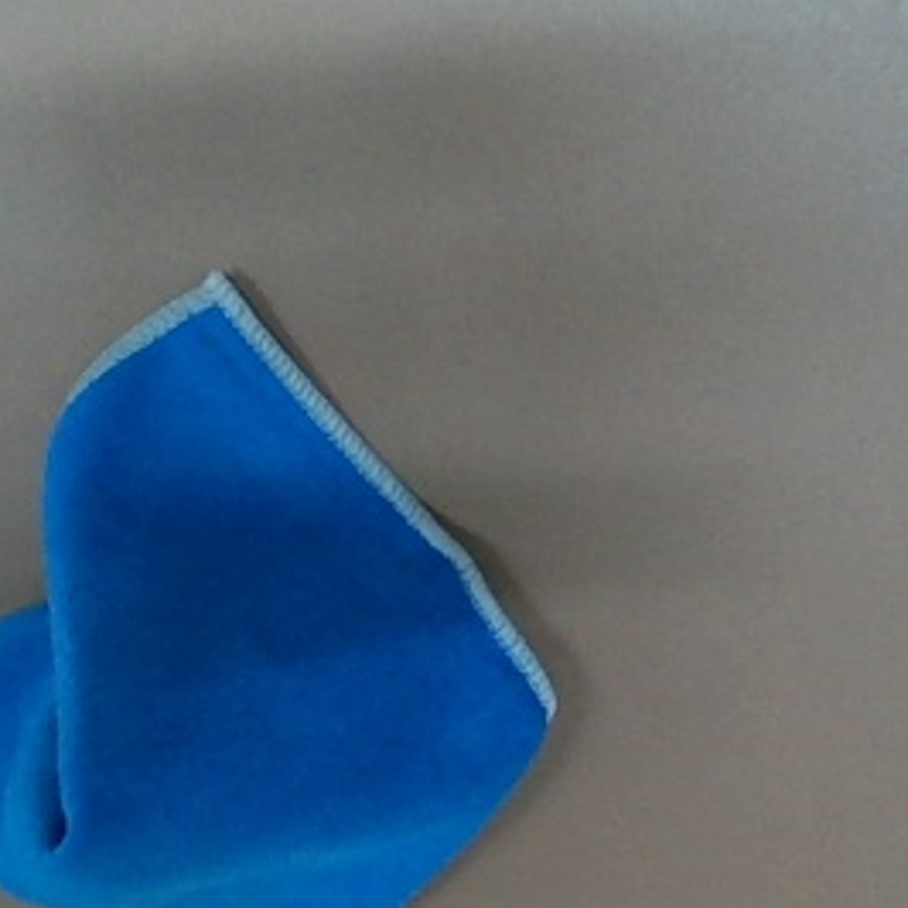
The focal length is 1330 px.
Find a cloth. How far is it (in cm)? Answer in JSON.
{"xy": [271, 698], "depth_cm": 33.1}
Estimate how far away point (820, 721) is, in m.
0.37
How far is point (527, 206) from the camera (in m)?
0.33
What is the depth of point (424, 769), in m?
0.35
